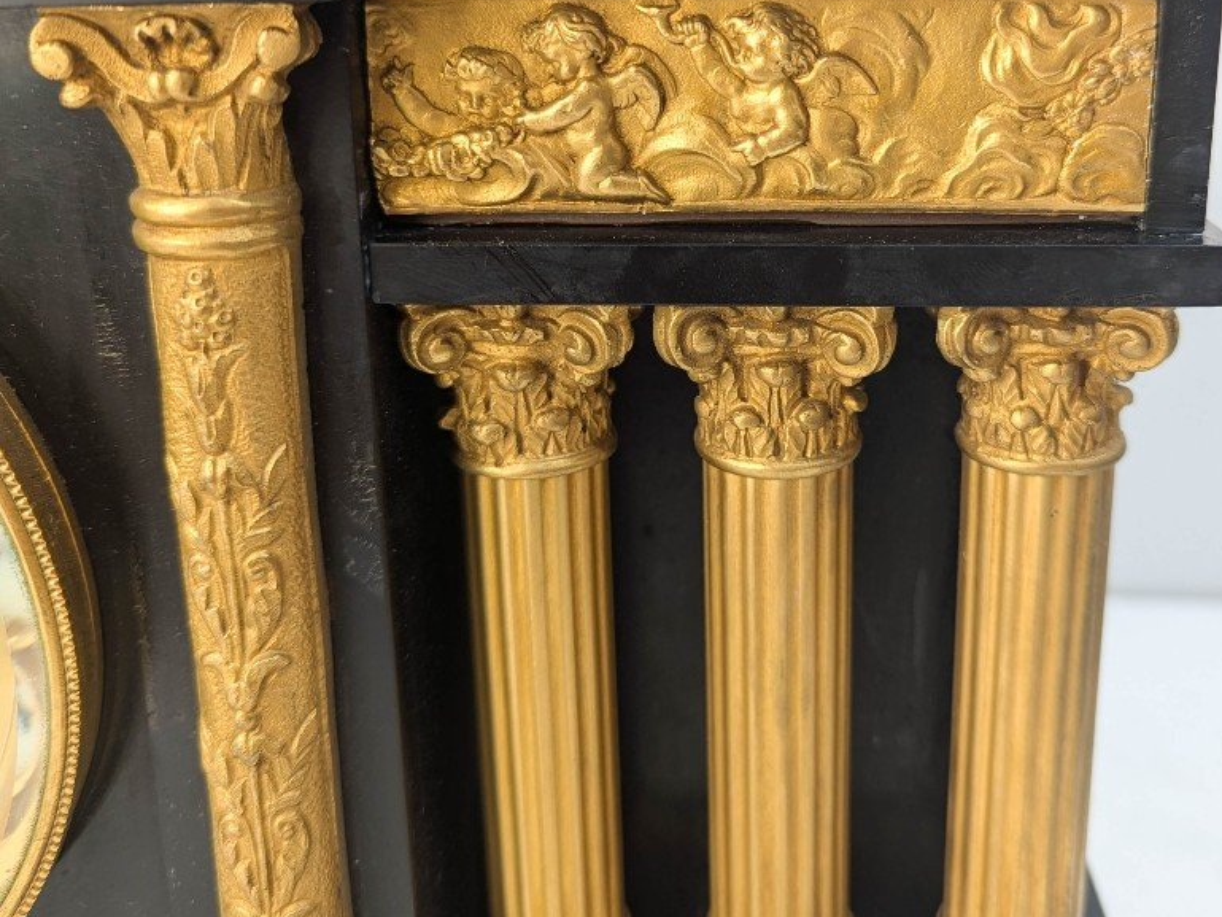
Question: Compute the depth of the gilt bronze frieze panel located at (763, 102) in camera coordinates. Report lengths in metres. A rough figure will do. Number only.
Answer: 0.27

